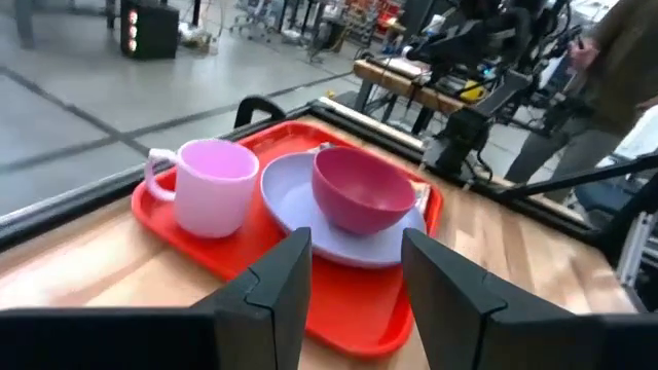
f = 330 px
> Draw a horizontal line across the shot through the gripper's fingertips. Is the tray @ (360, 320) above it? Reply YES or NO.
NO.
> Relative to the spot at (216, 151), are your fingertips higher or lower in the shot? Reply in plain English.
The fingertips are lower in the shot.
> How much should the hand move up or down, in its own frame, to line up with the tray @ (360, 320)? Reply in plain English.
The up/down offset of the tray @ (360, 320) from the tool axis, in gripper coordinates, is 20.0 centimeters down.
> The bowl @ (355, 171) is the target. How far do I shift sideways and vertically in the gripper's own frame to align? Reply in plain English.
Aligning the claw with the bowl @ (355, 171) in the gripper's own frame takes 2.6 centimeters right and 9.6 centimeters down.
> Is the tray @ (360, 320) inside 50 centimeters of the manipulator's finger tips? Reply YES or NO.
YES
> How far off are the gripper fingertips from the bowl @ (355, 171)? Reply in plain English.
Right now, the bowl @ (355, 171) is 41.0 centimeters from the gripper tips.
